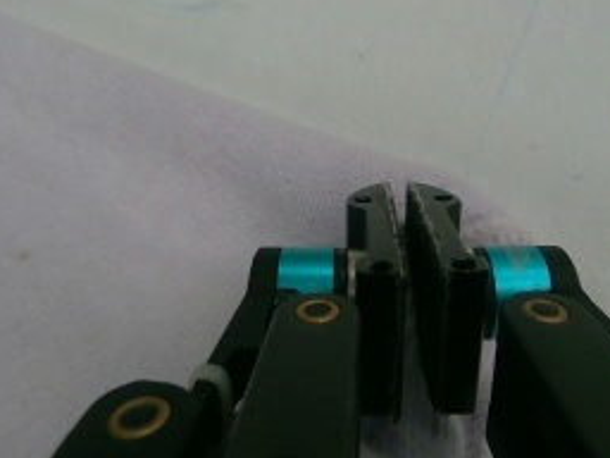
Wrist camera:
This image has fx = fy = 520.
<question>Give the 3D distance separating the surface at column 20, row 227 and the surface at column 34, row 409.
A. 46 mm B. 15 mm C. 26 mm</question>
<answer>A</answer>
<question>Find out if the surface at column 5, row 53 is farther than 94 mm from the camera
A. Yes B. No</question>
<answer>A</answer>
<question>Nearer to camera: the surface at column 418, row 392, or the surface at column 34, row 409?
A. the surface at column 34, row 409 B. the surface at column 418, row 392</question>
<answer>B</answer>
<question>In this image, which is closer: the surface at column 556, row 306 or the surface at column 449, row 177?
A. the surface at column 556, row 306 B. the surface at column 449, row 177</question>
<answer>A</answer>
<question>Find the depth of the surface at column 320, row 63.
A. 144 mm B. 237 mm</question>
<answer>A</answer>
